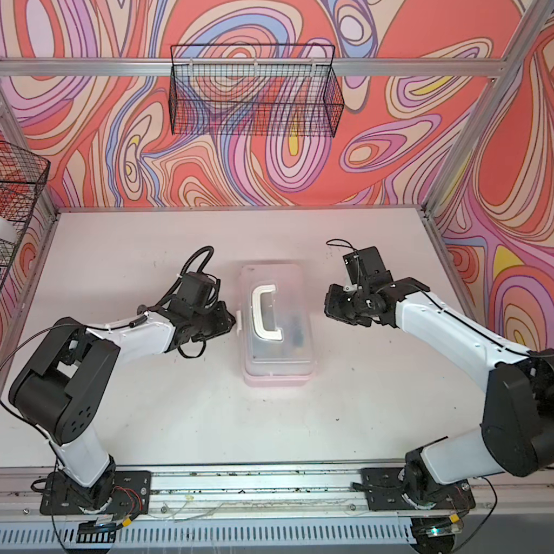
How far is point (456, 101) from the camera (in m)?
1.02
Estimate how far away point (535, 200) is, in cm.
85.1
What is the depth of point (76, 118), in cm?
104.2
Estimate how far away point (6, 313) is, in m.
1.02
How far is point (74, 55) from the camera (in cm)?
92.2
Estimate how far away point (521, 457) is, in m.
0.44
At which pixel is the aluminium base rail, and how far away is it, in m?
(209, 506), 0.735 m
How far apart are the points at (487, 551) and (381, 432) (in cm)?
23.7
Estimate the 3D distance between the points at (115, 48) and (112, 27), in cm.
4.4
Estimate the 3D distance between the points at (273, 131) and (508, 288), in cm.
69.7
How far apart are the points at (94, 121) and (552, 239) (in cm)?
109.3
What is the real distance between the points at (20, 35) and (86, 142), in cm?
29.2
